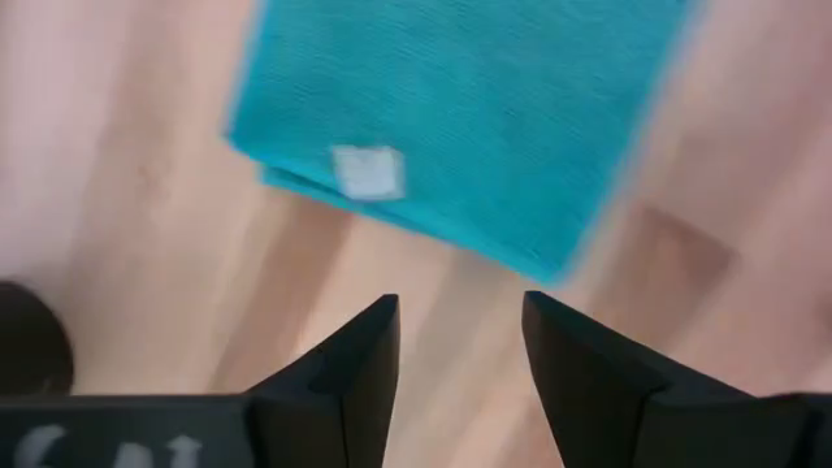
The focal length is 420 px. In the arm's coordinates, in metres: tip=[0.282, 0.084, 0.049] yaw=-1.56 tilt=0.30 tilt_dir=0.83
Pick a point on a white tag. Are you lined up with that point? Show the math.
White tag: at (368, 172)
Where the gripper would land: (480, 265)
Error right in the picture: about -0.044 m
Error up in the picture: about 0.037 m
Picture right, in the arm's axes = (cos(yaw), sin(yaw)) = (cos(-1.56), sin(-1.56)) = (0.011, -1.000)
Picture up, in the arm's axes = (-sin(yaw), cos(yaw)) = (1.000, 0.011)
Move = error right * picture right + error up * picture up = -0.044 * (0.011, -1.000) + 0.037 * (1.000, 0.011) = (0.037, 0.044) m
Goal = tip + move = (0.282, 0.084) + (0.037, 0.044) = (0.319, 0.128) m
Length of the move = sqrt(0.037^2 + 0.044^2) = 0.057 m
Lined up (within 0.02 m)? 0.057 >= 0.02, so no
